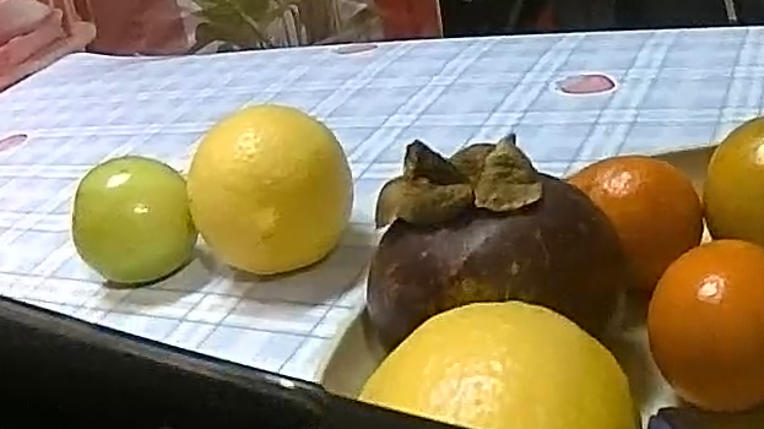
If the lemon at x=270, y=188 were pushed sideways until it fit snugly against the small orange at x=726, y=309, which way would it travel in the photo, left or right?
A: right
B: left
A

If you edit the photo so the small orange at x=726, y=309 and the lemon trade places, would the small orange at x=726, y=309 then be on the right or left of the lemon?
A: left
B: right
A

If you slide a sheet of paper down over the printed photo from its top edge, which of the small orange at x=726, y=309 or the lemon gets hidden first?
A: the lemon
B: the small orange
A

